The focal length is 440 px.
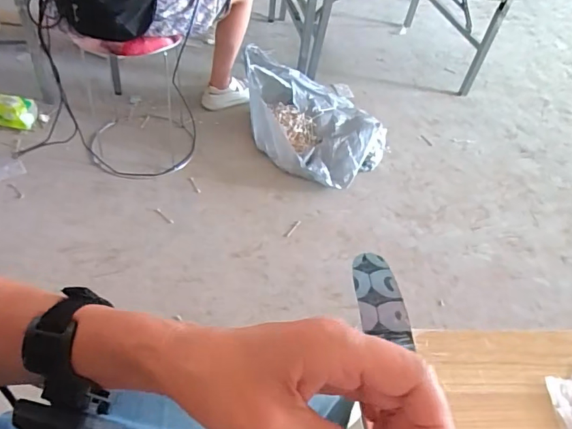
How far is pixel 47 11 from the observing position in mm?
1044

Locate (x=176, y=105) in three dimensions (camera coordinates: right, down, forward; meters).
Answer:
(-0.417, -0.414, 1.643)

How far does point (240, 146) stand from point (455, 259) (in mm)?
812

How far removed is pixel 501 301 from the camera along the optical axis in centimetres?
124.3

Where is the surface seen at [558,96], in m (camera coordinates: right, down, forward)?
(1.263, -0.551, 2.114)

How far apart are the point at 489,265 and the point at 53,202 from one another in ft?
4.289

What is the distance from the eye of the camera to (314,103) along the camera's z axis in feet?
5.293

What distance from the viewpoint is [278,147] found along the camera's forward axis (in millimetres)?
1505

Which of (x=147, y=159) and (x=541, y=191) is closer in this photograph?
(x=147, y=159)

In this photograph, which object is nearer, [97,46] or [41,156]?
[97,46]

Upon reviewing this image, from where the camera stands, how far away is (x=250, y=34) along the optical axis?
237.5cm

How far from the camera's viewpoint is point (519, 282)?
129.9cm

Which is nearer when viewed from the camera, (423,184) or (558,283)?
(558,283)

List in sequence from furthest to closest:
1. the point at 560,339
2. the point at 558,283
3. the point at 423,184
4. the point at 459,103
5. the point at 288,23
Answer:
the point at 288,23 > the point at 459,103 > the point at 423,184 > the point at 558,283 > the point at 560,339

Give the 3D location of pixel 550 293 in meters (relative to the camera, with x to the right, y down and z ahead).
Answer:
(0.749, 0.223, 1.289)

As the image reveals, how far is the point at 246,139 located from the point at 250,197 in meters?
0.326

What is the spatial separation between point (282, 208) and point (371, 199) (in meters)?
0.312

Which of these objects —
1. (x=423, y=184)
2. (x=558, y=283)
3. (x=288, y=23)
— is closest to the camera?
(x=558, y=283)

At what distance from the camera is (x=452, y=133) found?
178.7 centimetres

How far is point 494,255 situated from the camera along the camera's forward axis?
4.494ft

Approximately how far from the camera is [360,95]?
1.991 metres

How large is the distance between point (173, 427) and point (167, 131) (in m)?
1.317

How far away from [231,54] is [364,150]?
1.913ft
